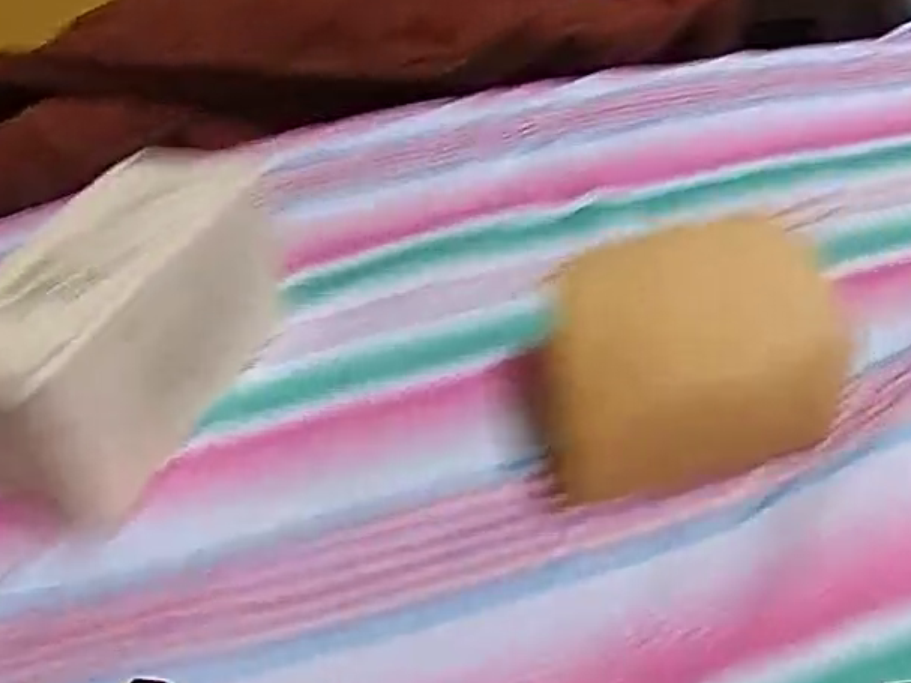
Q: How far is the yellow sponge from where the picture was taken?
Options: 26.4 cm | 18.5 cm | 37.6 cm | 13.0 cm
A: 18.5 cm
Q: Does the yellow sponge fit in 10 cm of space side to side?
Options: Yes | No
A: Yes
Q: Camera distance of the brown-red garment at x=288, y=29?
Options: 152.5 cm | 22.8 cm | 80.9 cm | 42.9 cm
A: 42.9 cm
